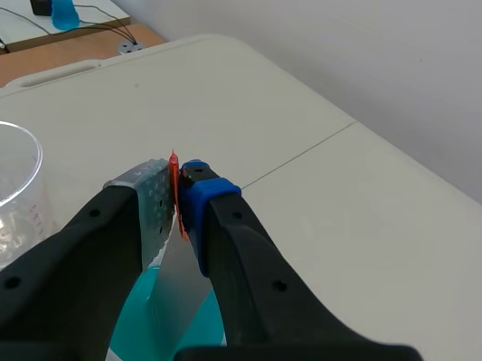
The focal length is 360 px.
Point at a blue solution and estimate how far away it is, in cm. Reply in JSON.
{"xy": [65, 18], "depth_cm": 90.4}
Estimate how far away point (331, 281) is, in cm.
30.1
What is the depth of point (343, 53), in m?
0.572
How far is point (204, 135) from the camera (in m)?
0.406
